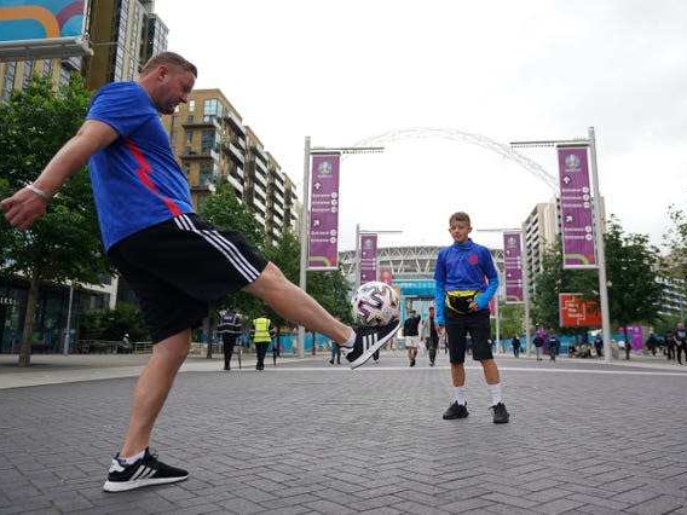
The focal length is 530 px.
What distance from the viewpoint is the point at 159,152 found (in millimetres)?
2810

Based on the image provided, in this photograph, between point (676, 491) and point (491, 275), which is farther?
point (491, 275)

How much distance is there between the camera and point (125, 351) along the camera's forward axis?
112 ft

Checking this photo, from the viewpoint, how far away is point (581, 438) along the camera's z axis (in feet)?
13.8

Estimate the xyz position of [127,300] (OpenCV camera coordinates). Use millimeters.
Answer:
(-19217, 3823, 47329)

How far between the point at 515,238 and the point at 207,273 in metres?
36.1

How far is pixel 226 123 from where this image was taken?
7103 centimetres

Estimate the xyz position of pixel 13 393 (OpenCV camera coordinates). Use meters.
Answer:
(-5.08, 2.10, 8.19)

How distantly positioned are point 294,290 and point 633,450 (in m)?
2.72

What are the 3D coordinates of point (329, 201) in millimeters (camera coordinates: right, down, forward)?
(-604, -2432, 23030)

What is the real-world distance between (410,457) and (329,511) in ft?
4.09

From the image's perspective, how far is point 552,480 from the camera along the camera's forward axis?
2.86m

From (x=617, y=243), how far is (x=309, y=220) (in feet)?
75.2

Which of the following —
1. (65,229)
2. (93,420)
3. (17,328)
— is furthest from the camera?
(17,328)

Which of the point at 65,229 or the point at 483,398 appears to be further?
the point at 65,229

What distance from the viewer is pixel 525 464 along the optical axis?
3247mm

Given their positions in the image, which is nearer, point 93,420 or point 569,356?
point 93,420

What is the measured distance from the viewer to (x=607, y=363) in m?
23.7

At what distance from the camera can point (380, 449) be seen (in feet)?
12.3

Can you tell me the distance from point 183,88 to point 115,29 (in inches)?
2001

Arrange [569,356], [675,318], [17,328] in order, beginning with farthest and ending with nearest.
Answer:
1. [675,318]
2. [569,356]
3. [17,328]

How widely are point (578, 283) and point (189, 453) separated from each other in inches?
1429

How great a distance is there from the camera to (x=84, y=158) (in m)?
2.47
